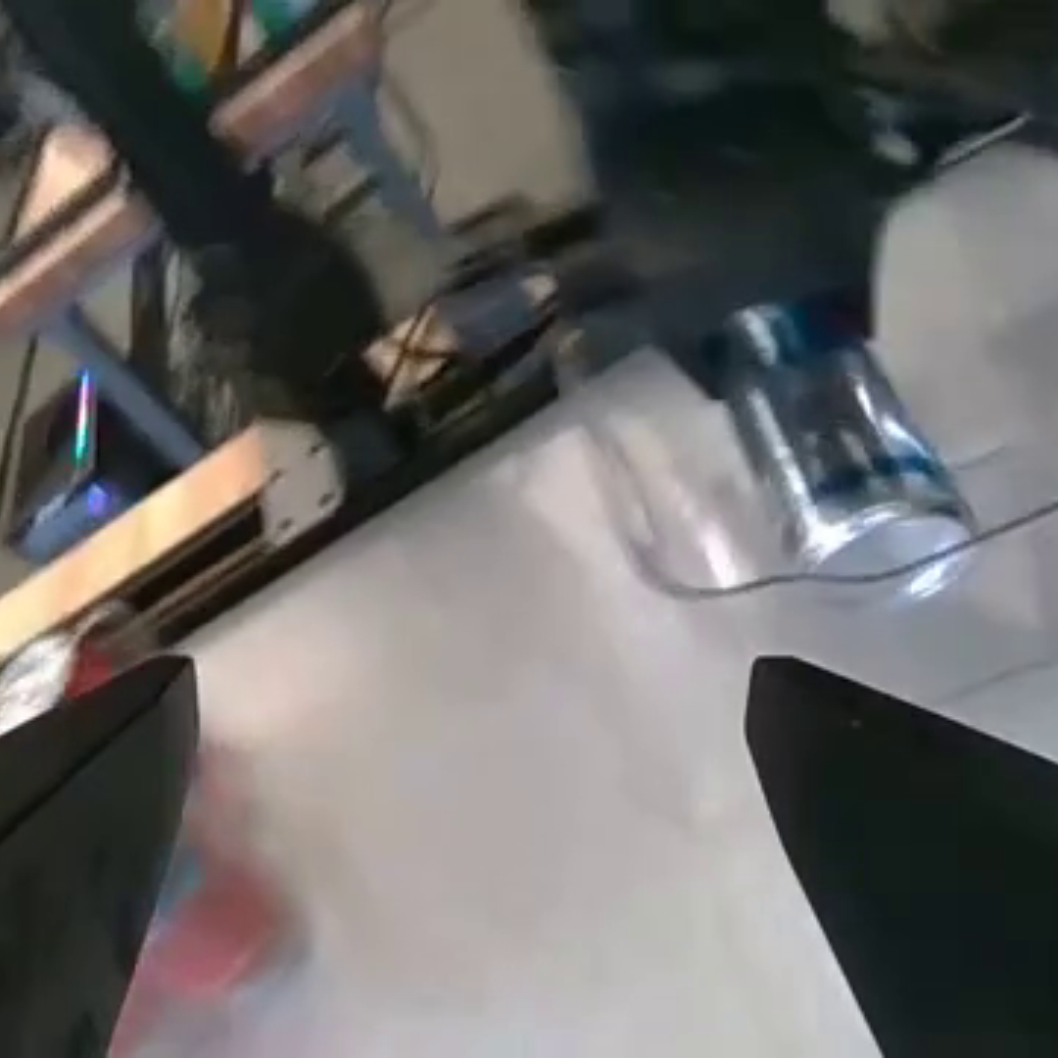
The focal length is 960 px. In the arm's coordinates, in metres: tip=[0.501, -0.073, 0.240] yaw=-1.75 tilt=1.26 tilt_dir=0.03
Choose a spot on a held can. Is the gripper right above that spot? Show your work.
Held can: at (836, 454)
Spot straight below the gripper: below the picture
Offset right in the picture ≈ 0.056 m
Offset up in the picture ≈ 0.176 m
Picture right, in the arm's axes = (cos(yaw), sin(yaw)) = (cos(-1.75), sin(-1.75)) = (-0.178, -0.984)
Picture up, in the arm's axes = (-sin(yaw), cos(yaw)) = (0.984, -0.178)
Move = offset right · picture right + offset up · picture up = 0.056 · (-0.178, -0.984) + 0.176 · (0.984, -0.178) = (0.163, -0.086) m
Target = tip + move = (0.501, -0.073) + (0.163, -0.086) = (0.664, -0.159) m
Length of the move = √(0.163² + (-0.086)²) = 0.184 m
Lined up (within 0.02 m)? 0.184 ≥ 0.02, so no
